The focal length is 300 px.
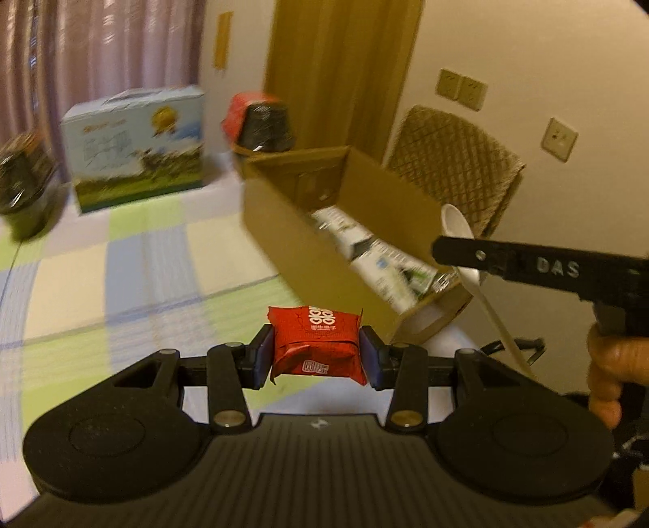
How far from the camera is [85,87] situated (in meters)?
0.87

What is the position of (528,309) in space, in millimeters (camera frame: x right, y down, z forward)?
(620, 150, 733)

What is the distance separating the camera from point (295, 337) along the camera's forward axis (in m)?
0.14

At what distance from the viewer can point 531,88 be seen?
53.7 centimetres

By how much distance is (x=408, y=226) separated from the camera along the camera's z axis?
47.4 cm

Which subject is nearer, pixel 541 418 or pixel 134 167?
pixel 541 418

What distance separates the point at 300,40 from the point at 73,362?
799 mm

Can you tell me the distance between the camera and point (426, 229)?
44.7 cm

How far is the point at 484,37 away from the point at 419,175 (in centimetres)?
48.7

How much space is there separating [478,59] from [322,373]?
905 mm

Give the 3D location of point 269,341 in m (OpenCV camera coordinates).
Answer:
(-0.021, 0.036, 0.127)

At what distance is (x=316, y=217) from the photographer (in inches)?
20.28

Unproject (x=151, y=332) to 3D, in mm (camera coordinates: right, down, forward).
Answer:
(-207, 91, 325)

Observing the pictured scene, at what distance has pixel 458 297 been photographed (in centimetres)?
33.2

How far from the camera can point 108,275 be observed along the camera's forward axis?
370 millimetres

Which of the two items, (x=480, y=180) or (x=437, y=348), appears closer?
(x=437, y=348)

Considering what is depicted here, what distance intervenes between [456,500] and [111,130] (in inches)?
22.92

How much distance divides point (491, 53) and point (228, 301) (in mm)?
880

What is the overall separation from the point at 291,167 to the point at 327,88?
1.420 feet

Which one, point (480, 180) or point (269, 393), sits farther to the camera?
point (480, 180)

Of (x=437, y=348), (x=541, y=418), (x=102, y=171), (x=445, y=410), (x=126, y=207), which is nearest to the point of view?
(x=541, y=418)

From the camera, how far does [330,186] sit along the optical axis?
1.840 ft

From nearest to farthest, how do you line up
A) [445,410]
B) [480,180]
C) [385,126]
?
[445,410], [480,180], [385,126]
